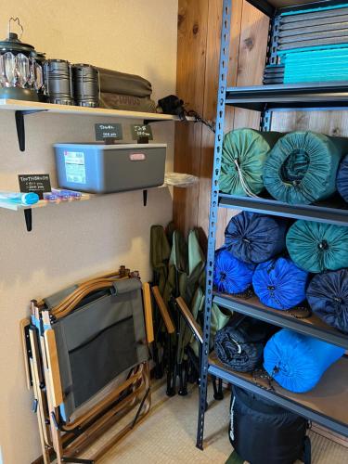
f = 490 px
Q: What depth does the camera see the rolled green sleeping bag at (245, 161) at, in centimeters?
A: Roughly 155.7 centimeters.
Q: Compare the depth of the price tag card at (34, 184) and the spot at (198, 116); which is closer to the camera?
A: It looks like the price tag card at (34, 184) is nearer.
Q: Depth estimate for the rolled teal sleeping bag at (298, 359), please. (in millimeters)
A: Approximately 1580 millimeters.
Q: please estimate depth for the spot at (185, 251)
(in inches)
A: 87.6 inches, roughly.
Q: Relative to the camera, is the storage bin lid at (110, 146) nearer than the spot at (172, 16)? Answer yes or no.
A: Yes.
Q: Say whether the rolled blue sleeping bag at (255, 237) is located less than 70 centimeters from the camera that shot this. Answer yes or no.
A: No.
